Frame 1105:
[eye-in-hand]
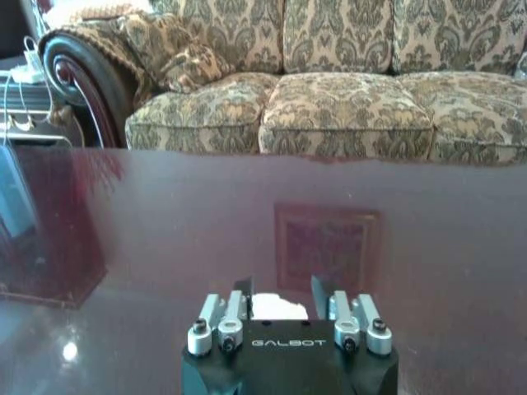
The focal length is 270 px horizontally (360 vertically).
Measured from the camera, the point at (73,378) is 24.9 cm away.
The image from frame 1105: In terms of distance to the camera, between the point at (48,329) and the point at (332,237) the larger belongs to the point at (332,237).
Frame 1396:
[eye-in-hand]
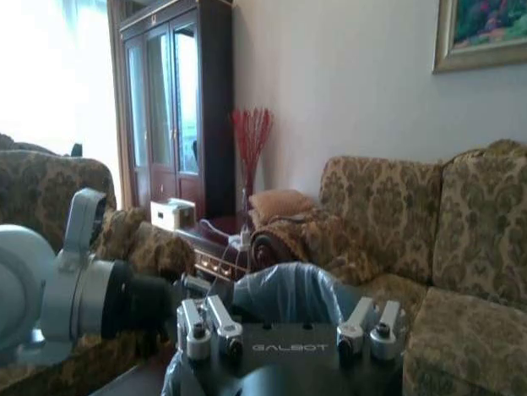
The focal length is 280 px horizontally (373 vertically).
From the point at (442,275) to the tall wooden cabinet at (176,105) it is 251.4 cm.
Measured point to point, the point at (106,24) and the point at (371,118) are 331.4 cm apart.
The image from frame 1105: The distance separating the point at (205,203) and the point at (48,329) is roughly 23.7 cm.
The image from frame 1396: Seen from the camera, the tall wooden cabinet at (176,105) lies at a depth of 281.9 cm.
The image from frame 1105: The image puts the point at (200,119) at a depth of 95.7 cm.
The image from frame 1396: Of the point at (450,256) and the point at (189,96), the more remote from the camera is the point at (189,96).
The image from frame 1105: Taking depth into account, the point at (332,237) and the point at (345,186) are 12.4 cm apart.
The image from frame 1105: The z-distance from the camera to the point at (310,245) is 36.9 cm.
